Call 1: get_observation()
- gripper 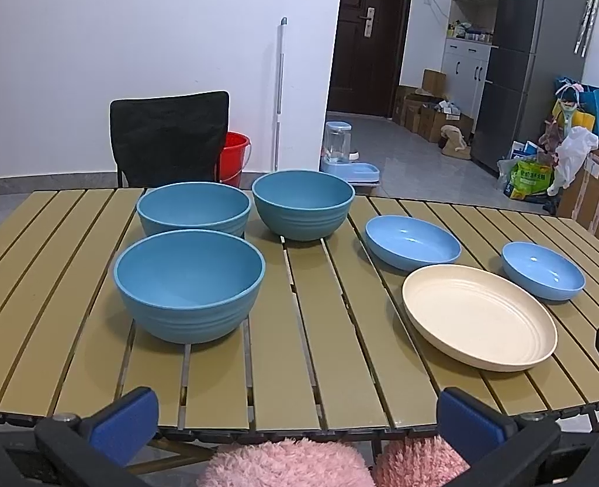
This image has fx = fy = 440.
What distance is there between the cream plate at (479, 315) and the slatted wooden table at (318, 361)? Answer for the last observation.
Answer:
Approximately 22 centimeters.
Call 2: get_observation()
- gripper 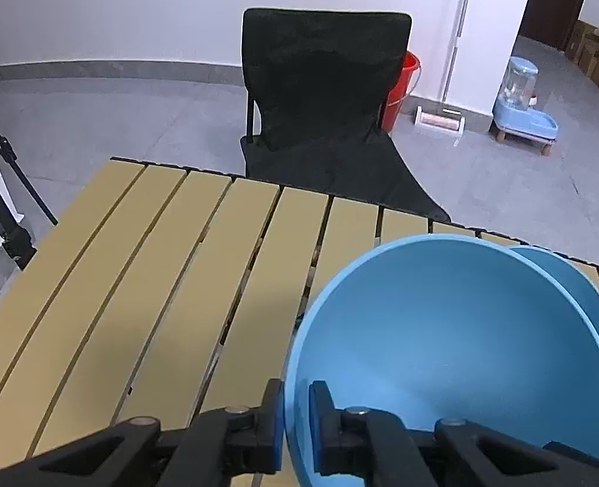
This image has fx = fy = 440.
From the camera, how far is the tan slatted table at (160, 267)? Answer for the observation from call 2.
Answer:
Approximately 39 centimeters.
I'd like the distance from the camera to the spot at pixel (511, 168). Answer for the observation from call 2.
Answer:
Approximately 147 centimeters.
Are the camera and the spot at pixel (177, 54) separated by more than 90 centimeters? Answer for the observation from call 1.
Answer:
Yes.
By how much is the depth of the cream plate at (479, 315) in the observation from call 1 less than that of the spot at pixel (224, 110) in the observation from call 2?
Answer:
109 centimeters.
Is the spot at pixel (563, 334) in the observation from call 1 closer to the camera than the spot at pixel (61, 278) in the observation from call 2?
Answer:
No.
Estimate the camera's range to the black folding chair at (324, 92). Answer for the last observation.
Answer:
Approximately 86 centimeters.
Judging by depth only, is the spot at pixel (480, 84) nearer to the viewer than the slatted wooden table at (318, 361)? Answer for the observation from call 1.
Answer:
No.
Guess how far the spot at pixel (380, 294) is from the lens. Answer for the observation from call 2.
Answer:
Approximately 19 centimeters.
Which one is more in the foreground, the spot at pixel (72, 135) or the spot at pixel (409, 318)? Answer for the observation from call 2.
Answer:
The spot at pixel (409, 318).
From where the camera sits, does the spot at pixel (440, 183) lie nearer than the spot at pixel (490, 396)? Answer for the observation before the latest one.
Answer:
No.
